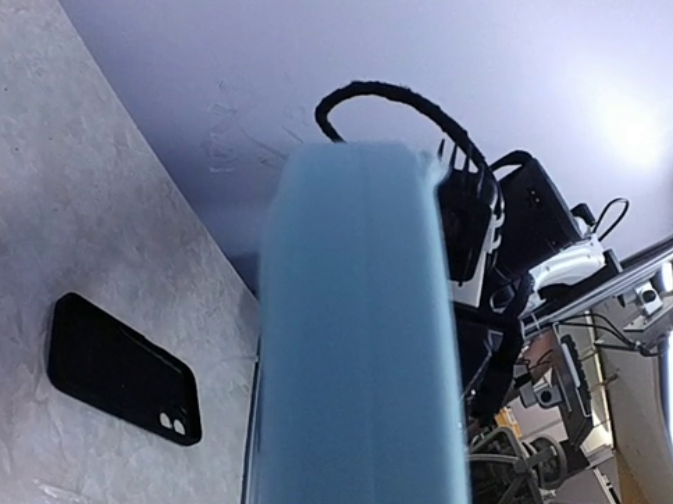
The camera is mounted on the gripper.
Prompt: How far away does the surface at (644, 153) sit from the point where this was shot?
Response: Looking through the camera, the surface at (644, 153) is about 68.9 centimetres away.

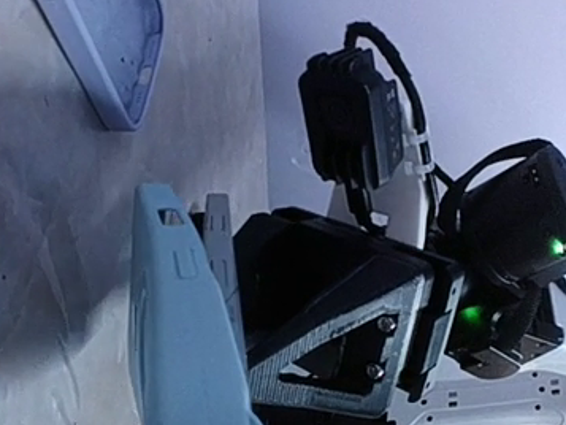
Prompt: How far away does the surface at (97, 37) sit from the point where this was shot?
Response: Looking through the camera, the surface at (97, 37) is about 19.9 centimetres away.

